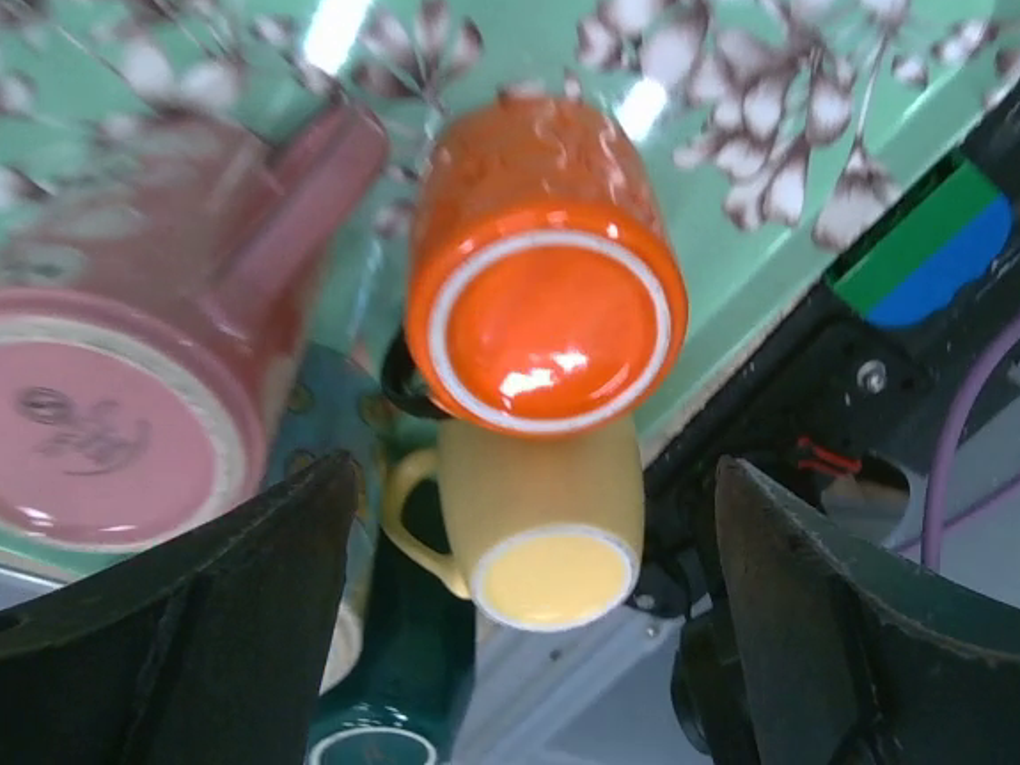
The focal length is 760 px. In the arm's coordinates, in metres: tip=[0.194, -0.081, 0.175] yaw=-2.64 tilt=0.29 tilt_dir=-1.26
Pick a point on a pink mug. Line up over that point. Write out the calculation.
Pink mug: at (91, 375)
Where the gripper would land: (529, 293)
Offset right in the image ≈ -0.102 m
Offset up in the image ≈ 0.000 m
Image right, in the arm's axes = (cos(yaw), sin(yaw)) = (cos(-2.64), sin(-2.64)) = (-0.877, -0.481)
Image up, in the arm's axes = (-sin(yaw), cos(yaw)) = (0.481, -0.877)
Move = offset right × image right + offset up × image up = -0.102 × (-0.877, -0.481) + 0.000 × (0.481, -0.877) = (0.089, 0.049) m
Target = tip + move = (0.194, -0.081) + (0.089, 0.049) = (0.283, -0.032) m
Distance to move = √(0.089² + 0.049²) = 0.102 m
Already lined up (within 0.02 m)? 0.102 ≥ 0.02, so no
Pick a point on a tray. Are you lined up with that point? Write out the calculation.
Tray: at (797, 47)
Where the gripper would land: (529, 293)
Offset right in the image ≈ 0.095 m
Offset up in the image ≈ 0.049 m
Image right, in the arm's axes = (cos(yaw), sin(yaw)) = (cos(-2.64), sin(-2.64)) = (-0.877, -0.481)
Image up, in the arm's axes = (-sin(yaw), cos(yaw)) = (0.481, -0.877)
Move = offset right × image right + offset up × image up = 0.095 × (-0.877, -0.481) + 0.049 × (0.481, -0.877) = (-0.060, -0.089) m
Target = tip + move = (0.194, -0.081) + (-0.060, -0.089) = (0.134, -0.170) m
Distance to move = √((-0.060)² + (-0.089)²) = 0.107 m
Lined up (within 0.02 m)? 0.107 ≥ 0.02, so no
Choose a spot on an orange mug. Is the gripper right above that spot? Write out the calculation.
Orange mug: at (540, 338)
Where the gripper would land: (529, 293)
Offset right in the image ≈ 0.003 m
Offset up in the image ≈ -0.015 m
Image right, in the arm's axes = (cos(yaw), sin(yaw)) = (cos(-2.64), sin(-2.64)) = (-0.877, -0.481)
Image up, in the arm's axes = (-sin(yaw), cos(yaw)) = (0.481, -0.877)
Move = offset right × image right + offset up × image up = 0.003 × (-0.877, -0.481) + (-0.015) × (0.481, -0.877) = (-0.010, 0.012) m
Target = tip + move = (0.194, -0.081) + (-0.010, 0.012) = (0.184, -0.069) m
Distance to move = √((-0.010)² + 0.012²) = 0.016 m
Lined up (within 0.02 m)? 0.016 < 0.02, so yes
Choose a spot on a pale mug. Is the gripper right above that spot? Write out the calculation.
Pale mug: at (540, 497)
Where the gripper would land: (529, 293)
Offset right in the image ≈ 0.002 m
Offset up in the image ≈ -0.072 m
Image right, in the arm's axes = (cos(yaw), sin(yaw)) = (cos(-2.64), sin(-2.64)) = (-0.877, -0.481)
Image up, in the arm's axes = (-sin(yaw), cos(yaw)) = (0.481, -0.877)
Move = offset right × image right + offset up × image up = 0.002 × (-0.877, -0.481) + (-0.072) × (0.481, -0.877) = (-0.036, 0.062) m
Target = tip + move = (0.194, -0.081) + (-0.036, 0.062) = (0.158, -0.019) m
Distance to move = √((-0.036)² + 0.062²) = 0.072 m
Lined up (within 0.02 m)? 0.072 ≥ 0.02, so no
